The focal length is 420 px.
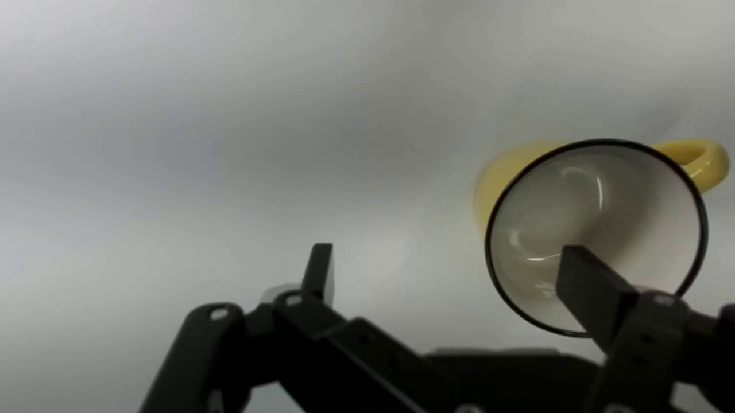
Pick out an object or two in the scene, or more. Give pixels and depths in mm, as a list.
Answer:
- table [229, 189]: 304 mm
- mug [608, 213]: 261 mm

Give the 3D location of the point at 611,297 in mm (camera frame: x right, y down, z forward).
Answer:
(73, 27, 128)

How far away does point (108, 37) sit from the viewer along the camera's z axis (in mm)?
285

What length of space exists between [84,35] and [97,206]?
12.1 centimetres

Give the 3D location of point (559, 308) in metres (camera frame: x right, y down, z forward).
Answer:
(0.104, 0.055, 0.231)

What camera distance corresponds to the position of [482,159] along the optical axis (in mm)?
280

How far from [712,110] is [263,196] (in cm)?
29.5

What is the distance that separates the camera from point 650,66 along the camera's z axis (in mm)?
257

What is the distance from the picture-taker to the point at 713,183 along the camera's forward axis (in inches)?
7.93

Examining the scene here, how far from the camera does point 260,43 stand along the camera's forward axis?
0.907 feet

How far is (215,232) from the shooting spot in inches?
12.36

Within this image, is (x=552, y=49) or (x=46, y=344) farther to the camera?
(x=46, y=344)

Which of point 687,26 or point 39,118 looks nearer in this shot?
point 687,26

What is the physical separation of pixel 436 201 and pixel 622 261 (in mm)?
116

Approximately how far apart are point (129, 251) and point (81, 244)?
3.9 cm

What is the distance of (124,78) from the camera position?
29.1cm

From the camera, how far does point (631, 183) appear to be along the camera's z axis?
226mm
